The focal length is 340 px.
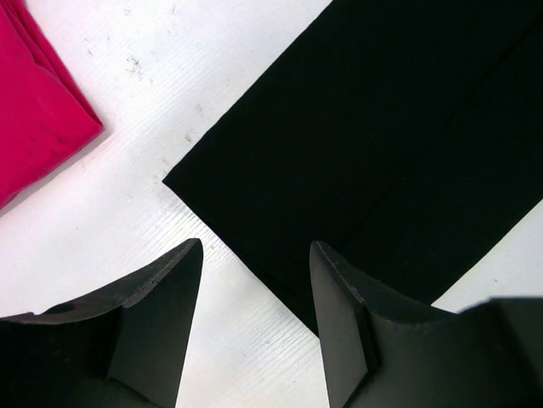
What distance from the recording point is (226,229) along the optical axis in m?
0.304

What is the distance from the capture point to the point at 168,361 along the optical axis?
102 millimetres

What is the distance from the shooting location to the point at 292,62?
0.994 feet

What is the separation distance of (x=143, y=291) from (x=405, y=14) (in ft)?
1.072

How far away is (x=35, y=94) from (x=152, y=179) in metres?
0.116

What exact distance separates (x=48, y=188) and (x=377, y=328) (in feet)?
1.109

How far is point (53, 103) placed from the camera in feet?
0.912

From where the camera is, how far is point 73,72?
0.308 metres

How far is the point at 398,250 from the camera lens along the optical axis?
30.0 centimetres

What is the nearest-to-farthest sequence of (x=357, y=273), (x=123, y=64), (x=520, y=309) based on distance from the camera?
(x=520, y=309), (x=357, y=273), (x=123, y=64)

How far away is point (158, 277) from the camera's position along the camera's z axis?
3.85 inches

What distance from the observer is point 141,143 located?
1.012ft

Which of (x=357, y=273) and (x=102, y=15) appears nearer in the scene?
(x=357, y=273)

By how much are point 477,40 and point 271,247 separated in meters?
0.260

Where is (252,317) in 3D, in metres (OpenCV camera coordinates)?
(-0.018, 0.104, 0.307)

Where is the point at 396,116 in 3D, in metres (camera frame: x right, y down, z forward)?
(0.111, -0.077, 0.301)

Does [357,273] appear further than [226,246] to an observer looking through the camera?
No

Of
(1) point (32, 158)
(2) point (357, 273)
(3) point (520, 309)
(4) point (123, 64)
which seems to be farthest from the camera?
(4) point (123, 64)

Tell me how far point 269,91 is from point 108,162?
162 millimetres

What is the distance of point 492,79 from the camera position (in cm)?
30.0

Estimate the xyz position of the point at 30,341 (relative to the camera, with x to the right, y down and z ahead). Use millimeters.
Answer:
(-33, 19, 44)

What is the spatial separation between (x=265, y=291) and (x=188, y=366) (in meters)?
0.101

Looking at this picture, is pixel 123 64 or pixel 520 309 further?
pixel 123 64
